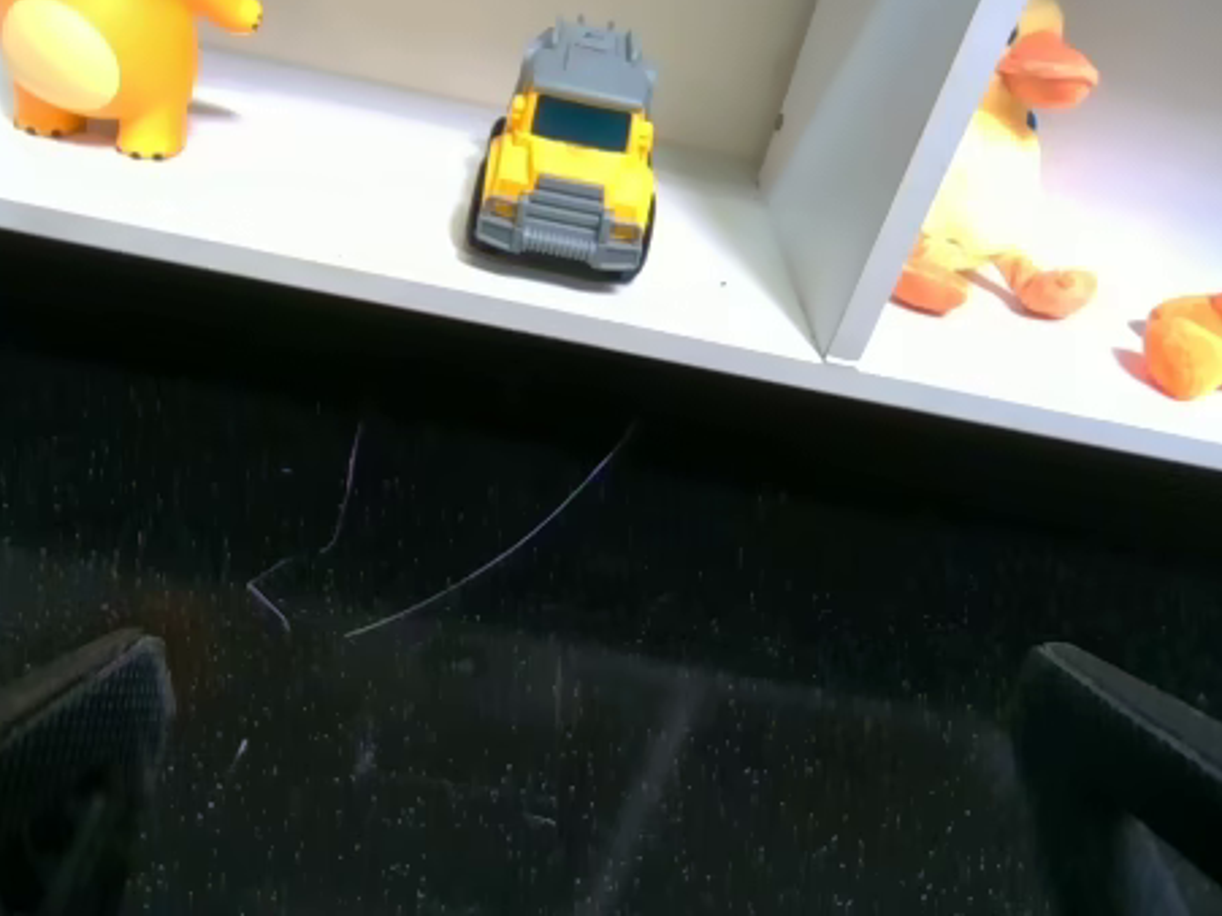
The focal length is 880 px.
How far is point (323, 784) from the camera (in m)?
0.25
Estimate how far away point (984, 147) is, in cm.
34.0
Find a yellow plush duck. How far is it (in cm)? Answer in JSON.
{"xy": [984, 212], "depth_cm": 34.4}
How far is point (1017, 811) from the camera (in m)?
0.28
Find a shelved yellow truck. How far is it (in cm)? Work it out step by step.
Pixel: (564, 201)
Opposite edges: (552, 264), (602, 28)
Size in the image = sqrt((602 - 552)^2 + (264 - 28)^2) = 241 px
True size: about 8.3 cm
Distance from the camera = focal length * true size / size in the image = 880 * 8.3 / 241 = 30.3 cm
